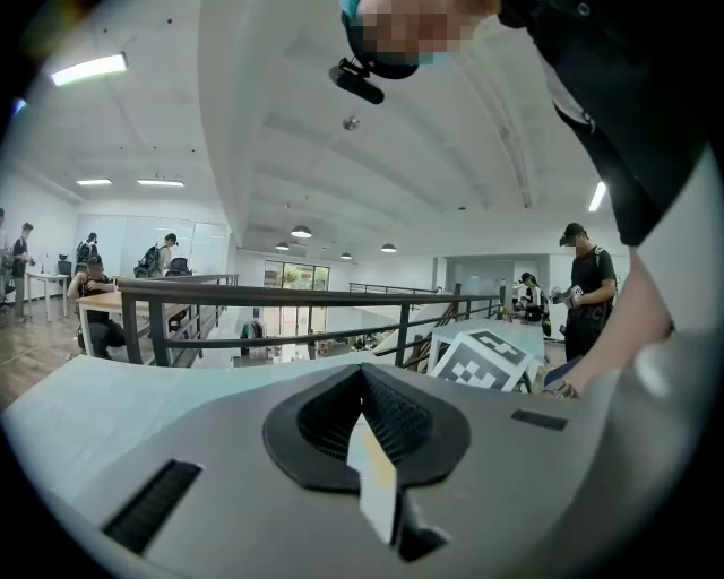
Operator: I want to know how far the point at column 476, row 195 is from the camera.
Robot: ~371.9 centimeters
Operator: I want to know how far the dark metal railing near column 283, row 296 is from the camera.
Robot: ~74.6 centimeters
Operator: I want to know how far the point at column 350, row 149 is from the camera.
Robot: ~280.6 centimeters
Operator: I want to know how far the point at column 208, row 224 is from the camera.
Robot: ~342.3 centimeters
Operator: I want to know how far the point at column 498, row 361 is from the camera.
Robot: ~11.5 centimeters
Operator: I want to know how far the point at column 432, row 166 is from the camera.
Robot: ~306.1 centimeters
